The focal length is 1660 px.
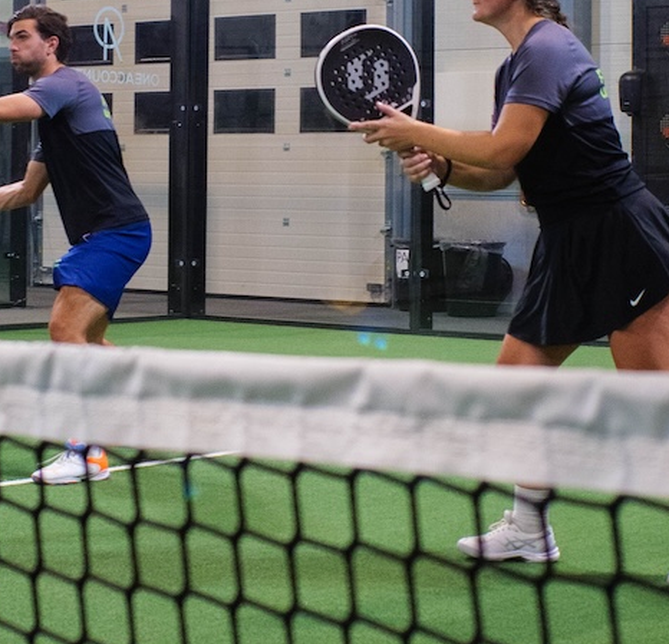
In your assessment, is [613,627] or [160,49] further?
[160,49]

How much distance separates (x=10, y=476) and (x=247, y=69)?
6.50 meters

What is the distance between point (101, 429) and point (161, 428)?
79mm

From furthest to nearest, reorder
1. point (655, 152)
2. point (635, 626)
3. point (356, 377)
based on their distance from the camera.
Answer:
1. point (655, 152)
2. point (635, 626)
3. point (356, 377)

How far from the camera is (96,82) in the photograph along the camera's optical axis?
1181cm

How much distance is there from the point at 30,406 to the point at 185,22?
10.3 m

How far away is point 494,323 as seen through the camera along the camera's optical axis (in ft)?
35.8

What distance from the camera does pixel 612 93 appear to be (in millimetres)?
10634

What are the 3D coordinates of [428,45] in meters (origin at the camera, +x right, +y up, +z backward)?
(0.62, 1.84, -11.05)

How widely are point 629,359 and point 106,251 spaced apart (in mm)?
2160

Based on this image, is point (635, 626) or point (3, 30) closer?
point (635, 626)

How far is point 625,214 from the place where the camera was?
160 inches

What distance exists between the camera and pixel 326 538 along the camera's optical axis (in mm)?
4972

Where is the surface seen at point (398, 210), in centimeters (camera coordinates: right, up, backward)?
(44, 77, -1144)

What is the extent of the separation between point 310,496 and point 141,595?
4.90 feet

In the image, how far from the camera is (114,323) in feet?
38.0

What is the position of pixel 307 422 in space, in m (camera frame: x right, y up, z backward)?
(-0.03, -0.10, -1.70)

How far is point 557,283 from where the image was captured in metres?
4.14

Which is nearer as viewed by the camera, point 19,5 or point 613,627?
point 613,627

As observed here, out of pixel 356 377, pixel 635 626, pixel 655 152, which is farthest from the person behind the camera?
pixel 655 152

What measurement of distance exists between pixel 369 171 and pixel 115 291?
6.18 m

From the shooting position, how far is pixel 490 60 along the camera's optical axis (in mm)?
10962

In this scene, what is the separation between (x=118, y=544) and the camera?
4708mm
